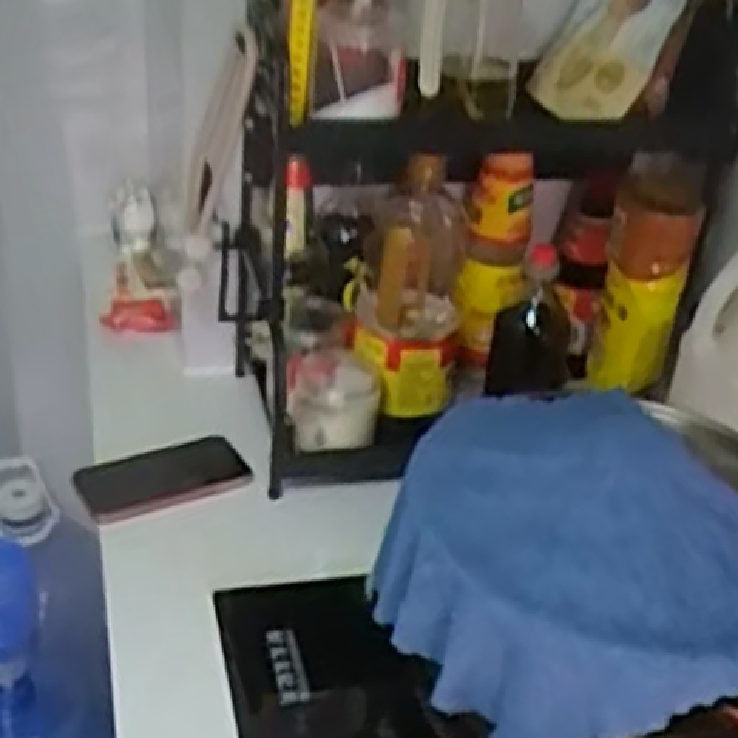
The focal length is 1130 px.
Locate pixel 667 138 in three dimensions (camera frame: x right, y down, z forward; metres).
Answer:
(0.282, -0.218, 1.075)

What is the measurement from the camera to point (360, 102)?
0.91 m

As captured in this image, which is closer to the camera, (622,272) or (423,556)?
(423,556)

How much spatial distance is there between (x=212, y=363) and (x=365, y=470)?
235 millimetres

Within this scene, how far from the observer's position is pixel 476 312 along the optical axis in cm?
111.4

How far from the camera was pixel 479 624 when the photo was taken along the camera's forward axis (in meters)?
0.63

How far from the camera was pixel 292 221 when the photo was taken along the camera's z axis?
1.02 meters

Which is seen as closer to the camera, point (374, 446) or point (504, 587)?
point (504, 587)

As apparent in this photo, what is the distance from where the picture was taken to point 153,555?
1.01 metres

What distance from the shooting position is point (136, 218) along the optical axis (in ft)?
4.46

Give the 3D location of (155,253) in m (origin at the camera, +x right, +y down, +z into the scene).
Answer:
(-0.267, -0.143, 1.399)

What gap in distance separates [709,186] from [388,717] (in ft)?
2.15

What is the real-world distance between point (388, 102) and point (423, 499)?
1.257 ft

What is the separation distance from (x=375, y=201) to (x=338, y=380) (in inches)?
6.93

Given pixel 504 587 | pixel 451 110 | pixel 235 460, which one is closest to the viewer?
pixel 504 587

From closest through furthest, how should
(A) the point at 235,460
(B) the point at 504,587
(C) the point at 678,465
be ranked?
(B) the point at 504,587
(C) the point at 678,465
(A) the point at 235,460

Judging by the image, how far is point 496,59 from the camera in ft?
3.05

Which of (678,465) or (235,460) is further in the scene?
(235,460)

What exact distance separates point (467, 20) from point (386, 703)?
73.7cm

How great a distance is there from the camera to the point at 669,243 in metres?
0.98

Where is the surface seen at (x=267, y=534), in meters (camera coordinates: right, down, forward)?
(-0.092, 0.151, 1.025)

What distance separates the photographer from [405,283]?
1.02m

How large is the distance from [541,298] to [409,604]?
41.8 cm
